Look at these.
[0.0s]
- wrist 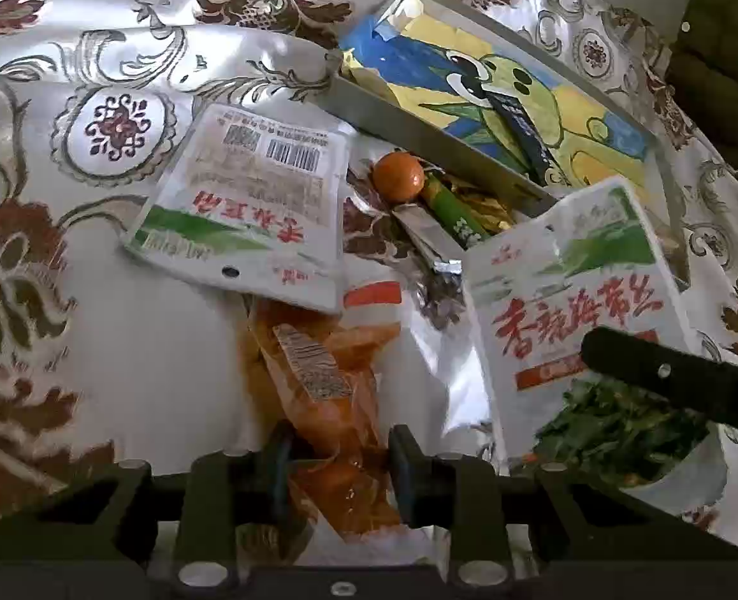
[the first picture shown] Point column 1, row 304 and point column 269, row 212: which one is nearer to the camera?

Point column 1, row 304

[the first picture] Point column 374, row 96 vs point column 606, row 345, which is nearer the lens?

Point column 606, row 345

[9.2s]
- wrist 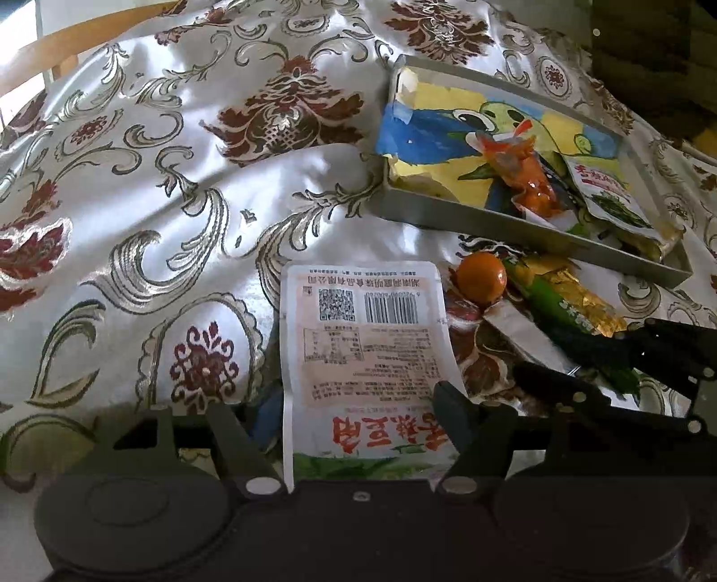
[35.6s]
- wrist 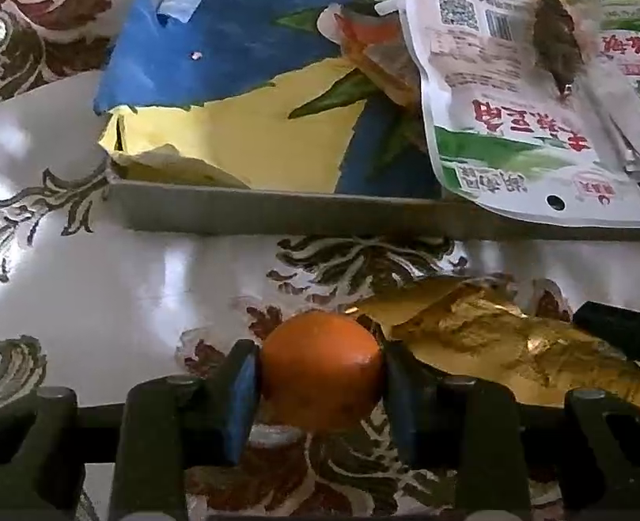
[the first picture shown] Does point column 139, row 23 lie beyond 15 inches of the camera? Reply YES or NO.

NO

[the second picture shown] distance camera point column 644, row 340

5.3 inches

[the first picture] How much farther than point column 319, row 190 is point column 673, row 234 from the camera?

4.7 inches

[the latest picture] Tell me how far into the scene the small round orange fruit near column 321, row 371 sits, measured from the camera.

5.5 inches

